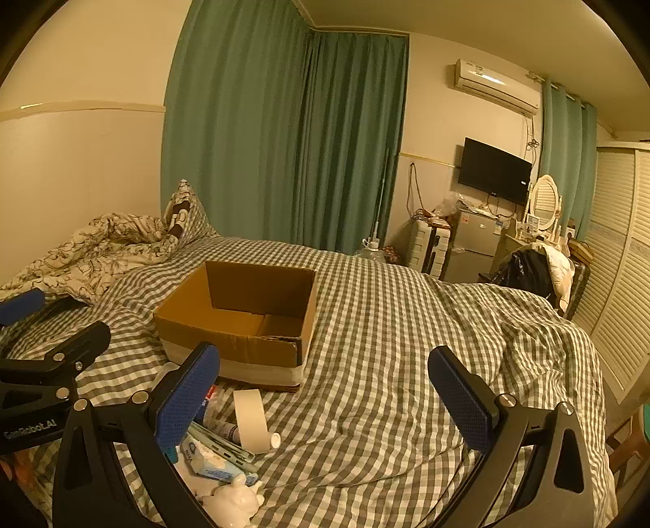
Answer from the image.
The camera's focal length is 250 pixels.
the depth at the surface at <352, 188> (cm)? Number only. 221
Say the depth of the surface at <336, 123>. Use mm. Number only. 2060
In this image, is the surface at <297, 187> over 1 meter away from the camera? Yes.
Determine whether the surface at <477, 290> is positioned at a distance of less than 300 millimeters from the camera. No.
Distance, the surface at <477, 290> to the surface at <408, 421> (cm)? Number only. 51
